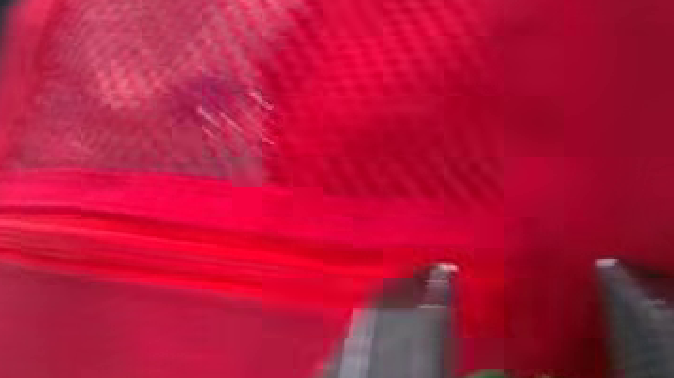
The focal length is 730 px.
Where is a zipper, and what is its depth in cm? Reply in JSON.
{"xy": [72, 242], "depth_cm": 14.4}
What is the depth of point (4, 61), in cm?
17.6
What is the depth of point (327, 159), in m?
0.128
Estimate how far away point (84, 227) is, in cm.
14.3
